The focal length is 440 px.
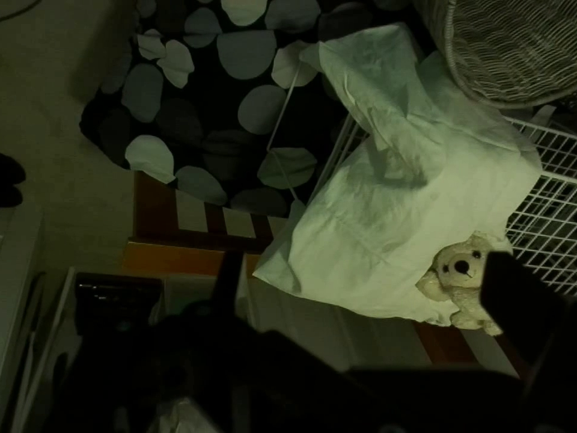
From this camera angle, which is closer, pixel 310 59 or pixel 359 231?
pixel 359 231

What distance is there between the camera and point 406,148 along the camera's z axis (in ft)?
1.528

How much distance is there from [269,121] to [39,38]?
0.920 metres

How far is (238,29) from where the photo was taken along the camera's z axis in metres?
0.689

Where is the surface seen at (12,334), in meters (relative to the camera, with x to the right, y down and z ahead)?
(-0.886, 0.380, 1.394)

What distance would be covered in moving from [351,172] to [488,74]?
8.82 inches

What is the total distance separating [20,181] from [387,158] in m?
1.538

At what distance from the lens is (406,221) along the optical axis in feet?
1.569

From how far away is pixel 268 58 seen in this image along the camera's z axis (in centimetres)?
70.4

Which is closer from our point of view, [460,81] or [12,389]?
[460,81]

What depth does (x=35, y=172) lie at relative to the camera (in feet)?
5.188

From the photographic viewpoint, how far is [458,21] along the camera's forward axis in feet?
2.024

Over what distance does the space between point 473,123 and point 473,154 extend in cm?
3.9

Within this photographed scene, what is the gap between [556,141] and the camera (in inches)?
31.15

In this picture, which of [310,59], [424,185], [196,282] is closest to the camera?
[424,185]

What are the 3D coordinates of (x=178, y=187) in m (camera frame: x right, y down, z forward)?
(-0.216, -0.056, 0.857)

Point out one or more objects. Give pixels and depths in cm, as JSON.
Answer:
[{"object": "toy", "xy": [458, 267], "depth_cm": 50.8}]

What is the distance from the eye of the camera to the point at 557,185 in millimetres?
542
